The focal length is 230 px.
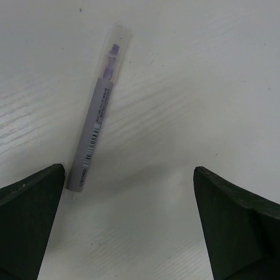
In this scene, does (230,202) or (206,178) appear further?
(206,178)

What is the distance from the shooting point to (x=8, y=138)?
0.13 meters

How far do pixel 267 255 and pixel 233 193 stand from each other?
3.2 cm

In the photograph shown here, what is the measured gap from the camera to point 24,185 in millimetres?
103

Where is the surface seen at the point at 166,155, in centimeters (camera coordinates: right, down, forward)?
(1.9, 1.1, 16.7)

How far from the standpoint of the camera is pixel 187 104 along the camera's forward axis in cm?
17.1

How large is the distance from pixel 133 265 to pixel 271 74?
191mm

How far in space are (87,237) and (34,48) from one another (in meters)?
0.12

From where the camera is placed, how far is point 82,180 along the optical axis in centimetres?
14.6

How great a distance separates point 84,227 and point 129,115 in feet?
0.27

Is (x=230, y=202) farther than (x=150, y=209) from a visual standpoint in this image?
No

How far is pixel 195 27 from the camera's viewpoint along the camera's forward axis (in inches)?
6.64

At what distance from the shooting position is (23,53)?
0.13 meters

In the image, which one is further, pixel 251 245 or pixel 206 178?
pixel 206 178

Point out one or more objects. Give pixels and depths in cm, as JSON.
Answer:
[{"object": "grey pen", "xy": [98, 116], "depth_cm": 14.7}]

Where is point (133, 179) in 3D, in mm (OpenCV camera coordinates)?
(-5, 28, 160)

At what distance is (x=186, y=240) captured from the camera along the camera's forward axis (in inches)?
7.01

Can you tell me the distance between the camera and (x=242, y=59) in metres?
0.18
